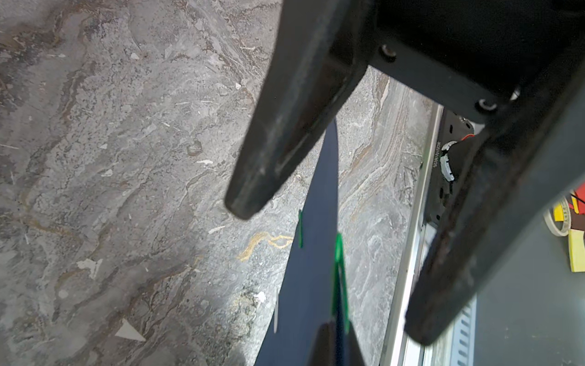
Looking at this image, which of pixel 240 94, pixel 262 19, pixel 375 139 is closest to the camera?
pixel 240 94

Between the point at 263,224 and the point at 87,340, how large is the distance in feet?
0.439

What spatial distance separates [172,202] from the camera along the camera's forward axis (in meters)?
0.259

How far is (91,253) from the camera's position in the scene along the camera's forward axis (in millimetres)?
231

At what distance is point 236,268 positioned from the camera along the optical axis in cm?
26.9

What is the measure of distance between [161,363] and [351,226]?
7.52 inches

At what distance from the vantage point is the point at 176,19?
0.951 ft

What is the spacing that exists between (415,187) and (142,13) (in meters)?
0.339

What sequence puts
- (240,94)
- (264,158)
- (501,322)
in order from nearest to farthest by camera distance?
1. (264,158)
2. (240,94)
3. (501,322)

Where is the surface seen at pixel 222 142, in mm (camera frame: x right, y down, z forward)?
(-60, -35, 286)

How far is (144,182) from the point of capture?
0.253 m

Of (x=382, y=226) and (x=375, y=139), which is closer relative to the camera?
(x=382, y=226)

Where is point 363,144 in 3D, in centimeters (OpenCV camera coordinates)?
(8.6, -4.3, 36.1)

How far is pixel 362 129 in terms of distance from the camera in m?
0.365

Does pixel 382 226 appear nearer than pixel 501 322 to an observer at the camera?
Yes

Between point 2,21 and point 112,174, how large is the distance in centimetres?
12.0

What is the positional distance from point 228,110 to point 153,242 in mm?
120

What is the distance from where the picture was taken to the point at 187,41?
29.1cm

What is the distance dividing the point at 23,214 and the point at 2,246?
1.9 centimetres

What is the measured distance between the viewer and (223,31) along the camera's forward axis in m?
0.309

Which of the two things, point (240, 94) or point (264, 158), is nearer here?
point (264, 158)

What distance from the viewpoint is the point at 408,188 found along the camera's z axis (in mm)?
380

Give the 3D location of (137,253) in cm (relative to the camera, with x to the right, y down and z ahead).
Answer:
(-10.7, 4.6, 24.2)
